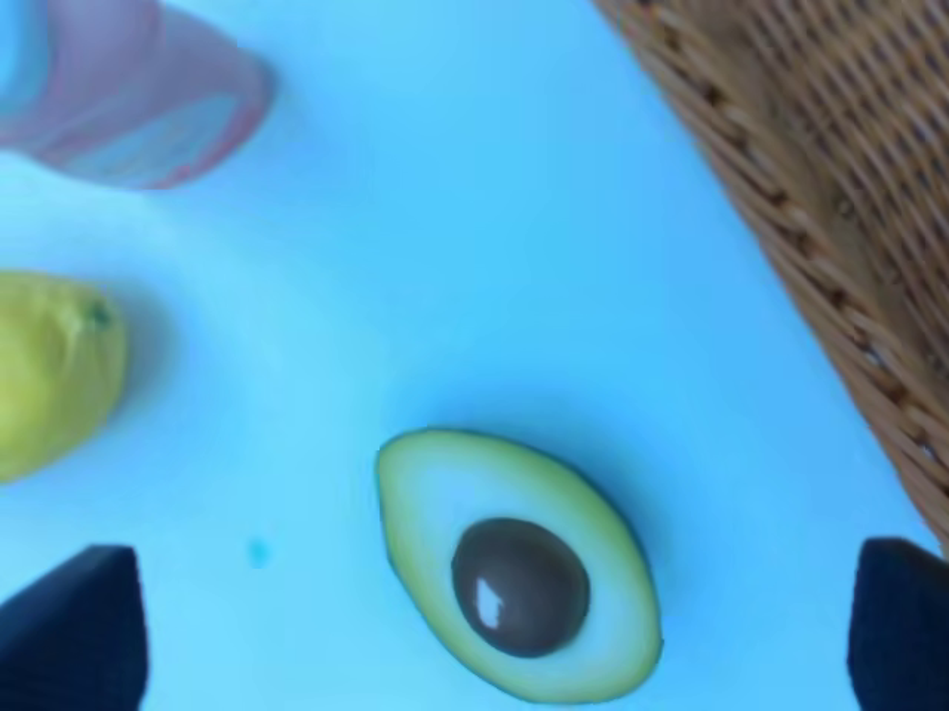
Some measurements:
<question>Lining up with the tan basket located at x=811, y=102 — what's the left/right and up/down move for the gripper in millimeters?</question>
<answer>Right: 87 mm; up: 46 mm.</answer>
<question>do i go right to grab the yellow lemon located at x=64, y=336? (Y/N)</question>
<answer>N.</answer>
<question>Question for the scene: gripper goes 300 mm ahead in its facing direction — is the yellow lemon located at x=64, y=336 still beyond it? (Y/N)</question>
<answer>N.</answer>
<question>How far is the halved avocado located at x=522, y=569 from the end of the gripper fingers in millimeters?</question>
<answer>115 mm.</answer>
